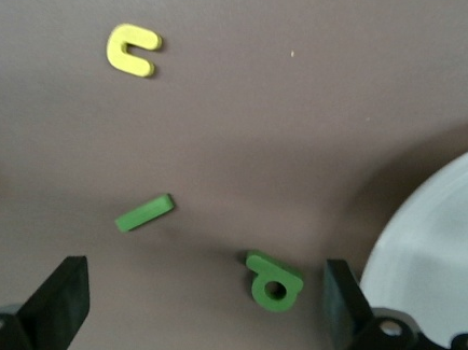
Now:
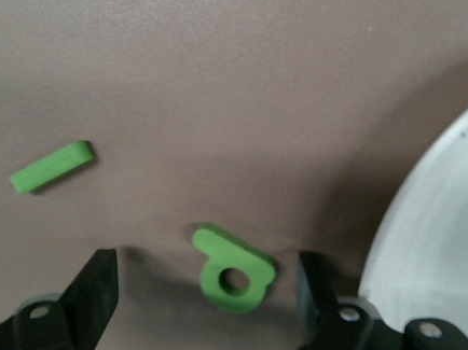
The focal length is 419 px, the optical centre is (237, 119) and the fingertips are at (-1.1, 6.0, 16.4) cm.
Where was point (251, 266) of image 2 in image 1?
[286, 279]
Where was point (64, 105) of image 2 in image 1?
[151, 168]
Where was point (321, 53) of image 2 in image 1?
[334, 133]
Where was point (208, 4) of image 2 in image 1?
[255, 98]
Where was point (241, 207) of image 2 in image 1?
[278, 237]
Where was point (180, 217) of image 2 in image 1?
[236, 246]
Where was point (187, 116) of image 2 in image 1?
[240, 175]
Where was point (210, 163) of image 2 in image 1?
[257, 208]
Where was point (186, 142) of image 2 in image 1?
[239, 193]
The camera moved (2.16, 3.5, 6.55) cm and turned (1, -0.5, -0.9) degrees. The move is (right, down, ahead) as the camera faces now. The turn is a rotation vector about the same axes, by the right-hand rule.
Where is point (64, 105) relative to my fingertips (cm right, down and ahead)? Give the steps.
Same point in image 1: (151, 168)
Lens distortion: small
Without the rotation = (151, 168) rotated by (-1, 0.5, 0.9) degrees = (154, 174)
Parallax in x = 154 - 64 = 90 px
Pixels from centre = 154 - 237 = -83 px
Depth = (focal length * move right - pixels from centre * move ahead) / parallax = (419 * 2.16 - (-83) * 6.55) / 90 = (905.04 - (-543.65)) / 90 = 1448.69 / 90 = 16.1 cm
Right of the camera = (x - centre x) * depth / focal length = (64 - 237) * 16.1 / 419 = -6.6 cm
Down from the camera = (y - centre y) * depth / focal length = (105 - 119) * 16.1 / 419 = -0.5 cm
From the fingertips = (right, down, depth) - fingertips = (-6.6, -0.5, 16.1) - (-1.1, 6.0, 16.4) = (-5.5, -6.5, -0.3) cm
Would closing now pinch that exact spot? no
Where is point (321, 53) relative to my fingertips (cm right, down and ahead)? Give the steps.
Same point in image 1: (334, 133)
Lens distortion: small
Without the rotation = (334, 133) rotated by (-1, 0.5, 0.9) degrees = (338, 142)
Parallax in y = 142 - 53 = 89 px
Pixels from centre = 142 - 119 = 23 px
Depth = (focal length * move down - pixels from centre * move ahead) / parallax = (419 * 3.5 - 23 * 6.55) / 89 = (1466.5 - 150.65) / 89 = 1315.85 / 89 = 14.8 cm
Right of the camera = (x - centre x) * depth / focal length = (321 - 237) * 14.8 / 419 = 3.0 cm
Down from the camera = (y - centre y) * depth / focal length = (53 - 119) * 14.8 / 419 = -2.3 cm
From the fingertips = (right, down, depth) - fingertips = (3.0, -2.3, 14.8) - (-1.1, 6.0, 16.4) = (4.1, -8.3, -1.6) cm
Would closing now pinch that exact spot? no
